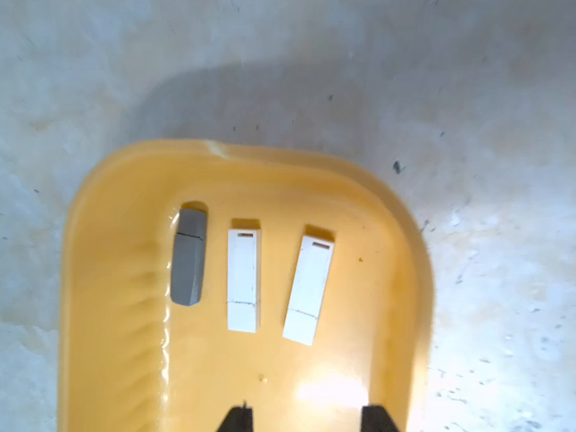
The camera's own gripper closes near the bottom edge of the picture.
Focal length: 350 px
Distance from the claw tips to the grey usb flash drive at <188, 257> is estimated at 12 cm.
